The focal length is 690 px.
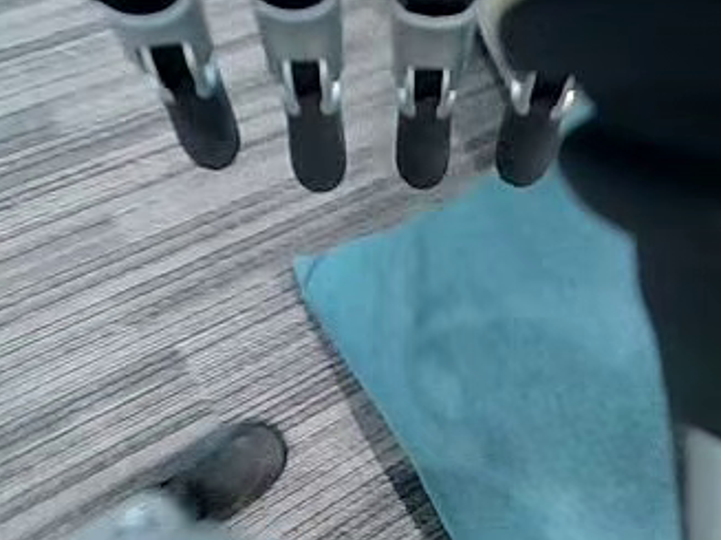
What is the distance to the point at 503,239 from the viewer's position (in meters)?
0.595

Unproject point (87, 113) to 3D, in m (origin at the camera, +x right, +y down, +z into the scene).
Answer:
(-0.254, -0.141, 0.695)

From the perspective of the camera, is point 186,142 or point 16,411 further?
point 16,411

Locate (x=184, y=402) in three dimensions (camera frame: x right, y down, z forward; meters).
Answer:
(-0.156, 0.118, 0.608)

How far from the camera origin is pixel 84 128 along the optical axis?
2.259 feet

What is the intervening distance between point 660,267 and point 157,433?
587 mm

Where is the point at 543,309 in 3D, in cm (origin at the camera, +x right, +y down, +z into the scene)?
(14.5, 3.2, 54.5)

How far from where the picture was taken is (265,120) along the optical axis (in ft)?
2.399

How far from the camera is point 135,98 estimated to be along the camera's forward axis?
0.711 metres

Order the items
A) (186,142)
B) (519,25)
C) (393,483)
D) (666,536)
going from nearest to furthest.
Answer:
(519,25)
(186,142)
(666,536)
(393,483)

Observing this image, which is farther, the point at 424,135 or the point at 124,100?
the point at 124,100

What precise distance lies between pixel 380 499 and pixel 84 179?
1.309 ft

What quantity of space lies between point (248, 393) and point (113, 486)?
13.7cm

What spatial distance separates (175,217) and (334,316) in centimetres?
17.6

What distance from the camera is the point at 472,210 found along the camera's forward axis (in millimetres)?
626

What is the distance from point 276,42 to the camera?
0.510ft

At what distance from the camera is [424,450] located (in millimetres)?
576

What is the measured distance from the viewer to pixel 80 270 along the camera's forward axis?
0.637 m

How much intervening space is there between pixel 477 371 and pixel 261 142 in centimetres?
32.7

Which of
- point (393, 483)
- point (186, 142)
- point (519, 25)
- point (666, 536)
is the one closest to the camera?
point (519, 25)

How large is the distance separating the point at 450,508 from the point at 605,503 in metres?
0.133

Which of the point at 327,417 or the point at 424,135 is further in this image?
the point at 327,417

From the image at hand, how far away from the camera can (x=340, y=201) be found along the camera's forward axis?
71.3 cm
